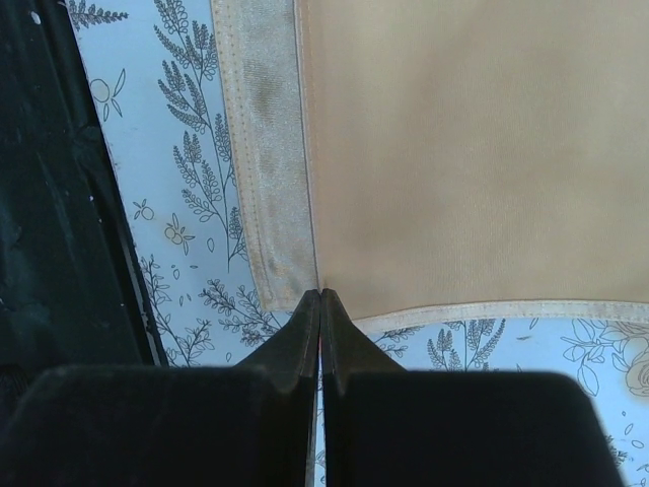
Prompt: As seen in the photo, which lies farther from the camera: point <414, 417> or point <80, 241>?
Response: Point <80, 241>.

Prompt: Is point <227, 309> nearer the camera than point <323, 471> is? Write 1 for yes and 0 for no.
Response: 0

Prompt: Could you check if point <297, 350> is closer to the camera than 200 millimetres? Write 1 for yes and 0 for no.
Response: 1

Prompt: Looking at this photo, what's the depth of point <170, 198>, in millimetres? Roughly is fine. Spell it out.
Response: One hundred seventy-three millimetres.

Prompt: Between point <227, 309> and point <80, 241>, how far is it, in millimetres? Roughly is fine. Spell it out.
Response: Seventy-six millimetres.

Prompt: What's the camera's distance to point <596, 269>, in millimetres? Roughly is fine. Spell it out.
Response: One hundred seventy-five millimetres.

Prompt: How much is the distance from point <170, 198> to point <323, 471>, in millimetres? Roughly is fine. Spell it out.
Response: One hundred thirty-seven millimetres.

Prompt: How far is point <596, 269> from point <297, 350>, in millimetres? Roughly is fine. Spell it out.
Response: One hundred fifty-four millimetres.

